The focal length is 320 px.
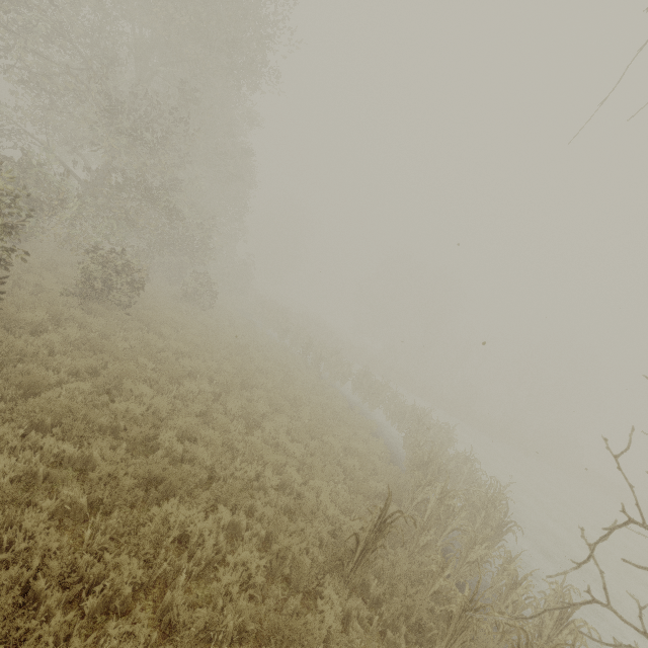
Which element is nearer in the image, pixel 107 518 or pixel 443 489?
pixel 107 518

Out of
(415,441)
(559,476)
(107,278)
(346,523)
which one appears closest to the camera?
(346,523)

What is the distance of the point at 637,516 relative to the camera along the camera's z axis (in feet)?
111

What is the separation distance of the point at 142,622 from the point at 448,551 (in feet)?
26.7

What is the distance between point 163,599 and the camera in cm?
396

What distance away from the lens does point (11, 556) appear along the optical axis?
3.54 m

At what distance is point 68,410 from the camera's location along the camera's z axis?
19.5 ft

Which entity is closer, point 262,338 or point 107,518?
point 107,518

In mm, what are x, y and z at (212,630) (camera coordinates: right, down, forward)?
(-1385, 3792, 4012)

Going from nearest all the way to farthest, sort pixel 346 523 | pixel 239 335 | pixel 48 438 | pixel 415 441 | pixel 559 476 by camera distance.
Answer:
pixel 48 438 → pixel 346 523 → pixel 415 441 → pixel 239 335 → pixel 559 476

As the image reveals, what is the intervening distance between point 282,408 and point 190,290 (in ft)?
34.8

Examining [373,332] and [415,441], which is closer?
[415,441]

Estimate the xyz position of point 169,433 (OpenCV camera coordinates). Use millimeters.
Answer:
(-3124, 2222, 6555)

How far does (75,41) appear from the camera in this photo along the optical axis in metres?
13.5

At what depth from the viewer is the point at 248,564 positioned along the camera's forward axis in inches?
185

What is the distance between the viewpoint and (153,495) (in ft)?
17.3

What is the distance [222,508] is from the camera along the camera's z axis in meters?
5.66

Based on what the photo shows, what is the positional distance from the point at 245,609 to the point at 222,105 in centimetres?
2306

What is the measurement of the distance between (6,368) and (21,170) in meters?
11.0

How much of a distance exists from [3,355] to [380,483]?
9.33m
